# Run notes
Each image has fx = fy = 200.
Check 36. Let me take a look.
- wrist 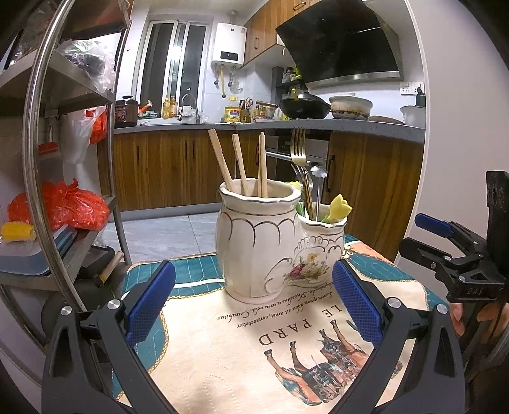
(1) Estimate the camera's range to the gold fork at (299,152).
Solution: 11.0 inches
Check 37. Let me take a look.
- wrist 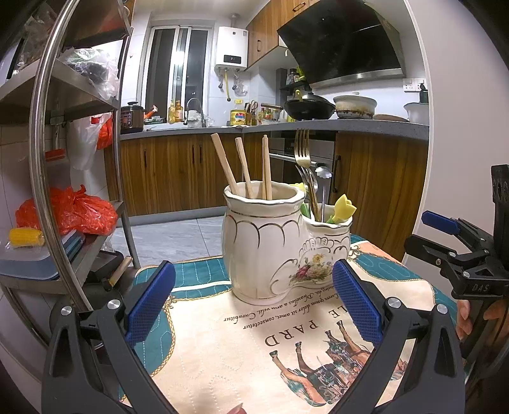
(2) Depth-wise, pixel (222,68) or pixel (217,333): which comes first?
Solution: Pixel (217,333)
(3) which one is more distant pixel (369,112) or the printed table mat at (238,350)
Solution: Pixel (369,112)
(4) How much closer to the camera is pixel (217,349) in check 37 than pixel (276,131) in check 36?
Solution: 35.5 inches
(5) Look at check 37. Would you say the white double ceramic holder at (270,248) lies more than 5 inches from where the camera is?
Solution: Yes
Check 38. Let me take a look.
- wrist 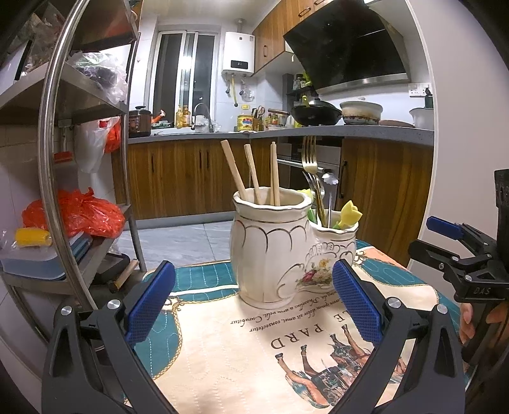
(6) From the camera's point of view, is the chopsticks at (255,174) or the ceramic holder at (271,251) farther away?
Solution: The chopsticks
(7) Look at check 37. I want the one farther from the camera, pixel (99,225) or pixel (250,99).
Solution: Pixel (250,99)
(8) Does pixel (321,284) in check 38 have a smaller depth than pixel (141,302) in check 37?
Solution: No
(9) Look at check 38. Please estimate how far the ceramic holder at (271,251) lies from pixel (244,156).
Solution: 61.0 inches
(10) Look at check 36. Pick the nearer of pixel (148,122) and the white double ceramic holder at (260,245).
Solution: The white double ceramic holder at (260,245)
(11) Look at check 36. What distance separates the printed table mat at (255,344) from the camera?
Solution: 6.3 inches
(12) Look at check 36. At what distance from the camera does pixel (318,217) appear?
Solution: 10.6 inches
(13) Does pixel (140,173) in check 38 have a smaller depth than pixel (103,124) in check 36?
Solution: No
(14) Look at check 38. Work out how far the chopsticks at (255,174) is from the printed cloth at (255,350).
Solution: 7.9 inches
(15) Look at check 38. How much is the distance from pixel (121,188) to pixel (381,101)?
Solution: 80.1 inches
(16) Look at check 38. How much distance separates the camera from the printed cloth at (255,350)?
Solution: 6.2 inches
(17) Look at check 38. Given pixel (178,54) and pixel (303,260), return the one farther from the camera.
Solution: Pixel (178,54)
